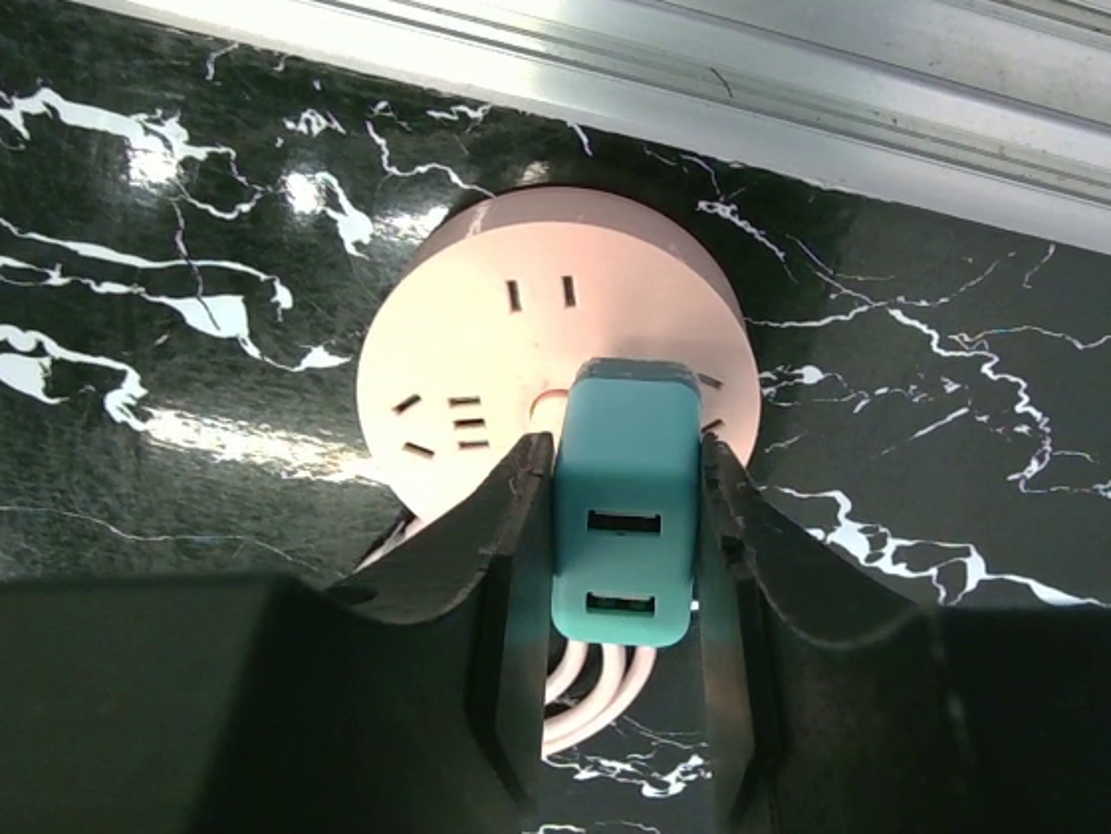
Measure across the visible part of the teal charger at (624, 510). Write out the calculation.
Physical size ≈ 5.1 cm
Edge pixels: (618, 642), (632, 363)
Size in the image = √((632 - 618)² + (642 - 363)²) = 279 px
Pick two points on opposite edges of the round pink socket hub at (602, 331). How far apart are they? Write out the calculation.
Physical size ≈ 9.2 cm
Edge pixels: (359, 379), (736, 305)
Size in the image = √((736 - 359)² + (379 - 305)²) = 384 px
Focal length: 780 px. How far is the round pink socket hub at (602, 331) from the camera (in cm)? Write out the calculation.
Depth = focal length · physical size / size in the image = 780 · 9.2 / 384 = 18.7 cm
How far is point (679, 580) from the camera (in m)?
0.130
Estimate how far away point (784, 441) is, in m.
0.232
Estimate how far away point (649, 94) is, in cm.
19.1
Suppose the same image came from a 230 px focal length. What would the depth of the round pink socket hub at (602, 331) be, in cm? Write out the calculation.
Depth = focal length · physical size / size in the image = 230 · 9.2 / 384 = 5.5 cm
